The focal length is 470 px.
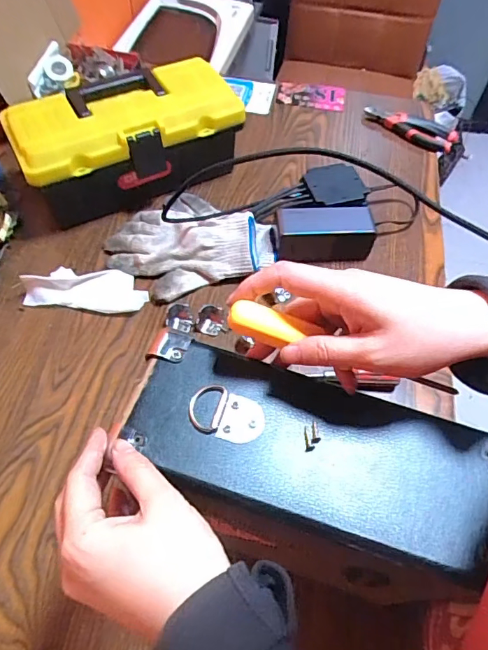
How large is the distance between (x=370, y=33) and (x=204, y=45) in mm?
468

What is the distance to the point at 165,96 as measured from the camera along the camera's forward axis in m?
0.613

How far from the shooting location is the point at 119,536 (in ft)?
0.717

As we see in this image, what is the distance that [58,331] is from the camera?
56.1 centimetres

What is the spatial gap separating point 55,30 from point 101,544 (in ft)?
2.879

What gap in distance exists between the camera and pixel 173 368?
306mm

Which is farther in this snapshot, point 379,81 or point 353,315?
point 379,81

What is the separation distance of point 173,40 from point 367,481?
1.246 metres

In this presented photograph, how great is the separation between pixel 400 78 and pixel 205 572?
1.588 metres

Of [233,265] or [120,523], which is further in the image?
[233,265]

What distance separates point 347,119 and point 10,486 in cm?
72.3

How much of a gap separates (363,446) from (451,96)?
1.719 m

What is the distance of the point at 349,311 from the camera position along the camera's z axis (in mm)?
259

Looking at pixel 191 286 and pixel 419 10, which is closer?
pixel 191 286

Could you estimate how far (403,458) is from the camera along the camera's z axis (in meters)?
0.286

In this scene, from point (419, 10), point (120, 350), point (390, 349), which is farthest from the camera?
point (419, 10)

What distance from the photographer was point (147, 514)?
9.04 inches

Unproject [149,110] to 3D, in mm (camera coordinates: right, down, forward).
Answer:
(-120, -272, 600)

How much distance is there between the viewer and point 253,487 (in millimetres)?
271

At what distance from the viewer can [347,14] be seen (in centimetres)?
125.2

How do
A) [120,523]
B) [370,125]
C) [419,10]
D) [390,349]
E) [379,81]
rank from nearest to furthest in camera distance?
[120,523], [390,349], [370,125], [419,10], [379,81]

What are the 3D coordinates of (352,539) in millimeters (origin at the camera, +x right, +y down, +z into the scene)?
(60, 120, 263)

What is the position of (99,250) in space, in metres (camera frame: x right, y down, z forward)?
(-0.189, -0.097, 0.619)
